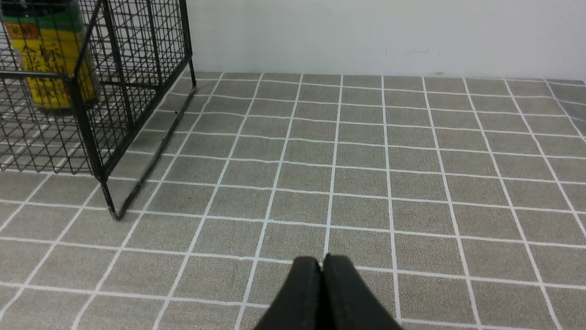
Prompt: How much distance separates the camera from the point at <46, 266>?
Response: 0.347 m.

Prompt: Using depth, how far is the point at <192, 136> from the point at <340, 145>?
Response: 0.150 m.

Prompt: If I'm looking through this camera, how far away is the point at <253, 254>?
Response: 0.351 m.

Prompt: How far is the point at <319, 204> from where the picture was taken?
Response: 0.397 m.

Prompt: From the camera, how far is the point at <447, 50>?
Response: 0.567 m.

